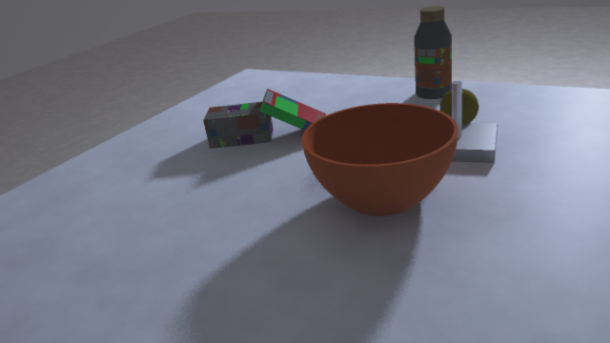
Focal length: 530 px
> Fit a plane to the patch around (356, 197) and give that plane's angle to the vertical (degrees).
27
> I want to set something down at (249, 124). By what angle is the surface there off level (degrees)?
90
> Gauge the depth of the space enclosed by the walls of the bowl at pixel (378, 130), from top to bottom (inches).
2.4
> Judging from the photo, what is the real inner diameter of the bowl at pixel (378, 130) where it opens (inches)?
5.0
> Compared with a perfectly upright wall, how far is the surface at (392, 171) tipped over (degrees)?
4
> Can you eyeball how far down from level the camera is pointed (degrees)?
27
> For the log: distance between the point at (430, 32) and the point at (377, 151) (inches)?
8.7
